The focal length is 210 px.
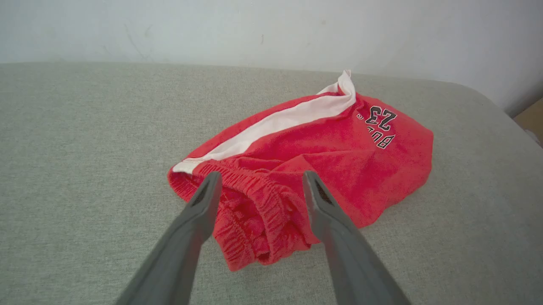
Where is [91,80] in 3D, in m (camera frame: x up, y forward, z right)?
(0.115, 0.282, -0.252)

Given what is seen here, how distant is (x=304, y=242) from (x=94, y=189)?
193 millimetres

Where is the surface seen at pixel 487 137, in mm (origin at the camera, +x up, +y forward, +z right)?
(43, 344, 379)

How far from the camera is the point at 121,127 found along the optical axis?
0.231m

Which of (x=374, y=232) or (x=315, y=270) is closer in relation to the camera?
(x=315, y=270)

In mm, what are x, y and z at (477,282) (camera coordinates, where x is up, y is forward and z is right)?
(-122, 195, 209)

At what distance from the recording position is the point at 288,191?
156mm

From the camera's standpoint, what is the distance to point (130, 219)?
0.173m

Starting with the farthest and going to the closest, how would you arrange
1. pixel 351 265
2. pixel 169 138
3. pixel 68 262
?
pixel 169 138 → pixel 68 262 → pixel 351 265

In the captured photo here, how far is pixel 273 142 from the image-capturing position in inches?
8.54

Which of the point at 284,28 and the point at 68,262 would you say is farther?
the point at 284,28

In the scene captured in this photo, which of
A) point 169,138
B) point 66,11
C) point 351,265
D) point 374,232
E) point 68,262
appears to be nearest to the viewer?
point 351,265

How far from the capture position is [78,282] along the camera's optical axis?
14.4 centimetres

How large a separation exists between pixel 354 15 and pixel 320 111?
325 mm

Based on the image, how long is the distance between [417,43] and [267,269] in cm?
62.8

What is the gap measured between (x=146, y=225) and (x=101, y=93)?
20.8cm

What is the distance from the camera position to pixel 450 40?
503 millimetres

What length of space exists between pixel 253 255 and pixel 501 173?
393 mm

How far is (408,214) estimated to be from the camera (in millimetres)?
222

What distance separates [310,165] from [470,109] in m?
0.427

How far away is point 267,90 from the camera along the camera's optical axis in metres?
0.316

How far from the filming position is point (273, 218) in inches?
5.65

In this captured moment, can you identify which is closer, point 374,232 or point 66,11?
point 374,232
